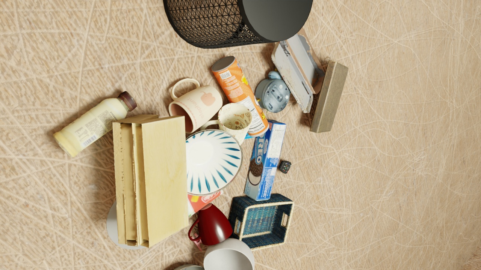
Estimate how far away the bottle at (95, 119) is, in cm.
67.9
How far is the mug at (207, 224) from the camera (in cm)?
89.9
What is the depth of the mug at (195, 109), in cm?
78.3
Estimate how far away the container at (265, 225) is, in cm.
101.2
